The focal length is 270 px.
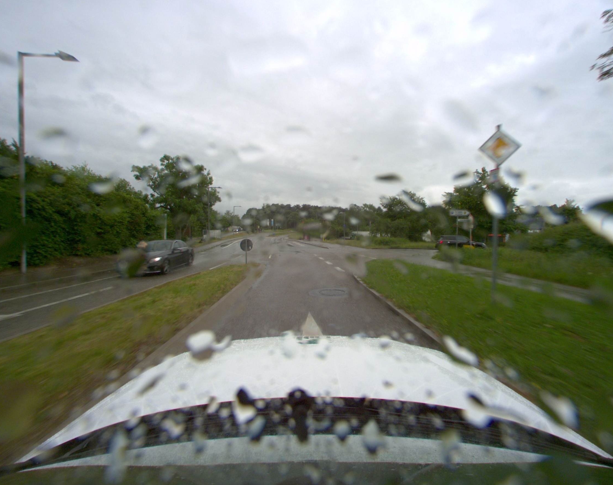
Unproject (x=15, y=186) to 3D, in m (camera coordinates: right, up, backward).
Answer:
(-11.43, 2.17, -10.34)

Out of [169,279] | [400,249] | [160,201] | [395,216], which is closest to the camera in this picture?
[169,279]

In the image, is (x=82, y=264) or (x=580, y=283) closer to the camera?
(x=580, y=283)

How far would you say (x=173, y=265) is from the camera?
11908 millimetres

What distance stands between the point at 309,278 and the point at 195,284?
3.84 meters

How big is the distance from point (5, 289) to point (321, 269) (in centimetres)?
1168

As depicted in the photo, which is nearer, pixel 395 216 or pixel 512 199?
pixel 512 199

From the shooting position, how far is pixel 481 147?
4226 millimetres

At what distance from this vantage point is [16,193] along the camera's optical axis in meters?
9.90

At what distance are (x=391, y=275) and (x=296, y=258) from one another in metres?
10.5

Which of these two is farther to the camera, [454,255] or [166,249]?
[454,255]

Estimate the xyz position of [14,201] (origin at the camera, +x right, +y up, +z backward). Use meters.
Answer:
(-10.65, 1.48, -9.63)

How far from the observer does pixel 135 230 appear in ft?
58.5

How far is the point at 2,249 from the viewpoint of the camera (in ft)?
30.9

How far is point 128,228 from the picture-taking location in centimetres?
1739

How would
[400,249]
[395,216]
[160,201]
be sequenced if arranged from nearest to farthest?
1. [400,249]
2. [160,201]
3. [395,216]

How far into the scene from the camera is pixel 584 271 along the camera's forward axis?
7.68m

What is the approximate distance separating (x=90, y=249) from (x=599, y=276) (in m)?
19.8

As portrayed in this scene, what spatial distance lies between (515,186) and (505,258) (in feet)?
86.3

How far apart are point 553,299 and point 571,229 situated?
851 centimetres

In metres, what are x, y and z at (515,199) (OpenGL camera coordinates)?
(24.21, 4.94, -30.77)

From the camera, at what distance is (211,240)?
47.4 m

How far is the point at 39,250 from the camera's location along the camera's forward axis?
10.7m
